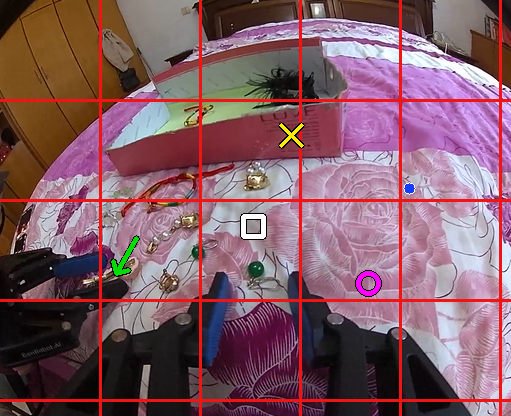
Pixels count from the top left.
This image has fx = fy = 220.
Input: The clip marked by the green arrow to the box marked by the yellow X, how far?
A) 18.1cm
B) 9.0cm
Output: A
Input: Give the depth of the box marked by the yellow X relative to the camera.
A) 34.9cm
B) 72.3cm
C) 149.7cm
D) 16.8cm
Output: D
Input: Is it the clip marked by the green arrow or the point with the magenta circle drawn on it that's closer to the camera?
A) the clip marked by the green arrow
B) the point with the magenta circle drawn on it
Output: B
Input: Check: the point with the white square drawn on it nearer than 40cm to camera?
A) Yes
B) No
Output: A
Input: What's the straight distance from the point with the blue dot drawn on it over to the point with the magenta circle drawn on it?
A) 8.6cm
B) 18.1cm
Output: A
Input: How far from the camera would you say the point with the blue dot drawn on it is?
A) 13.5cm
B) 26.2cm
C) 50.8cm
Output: A
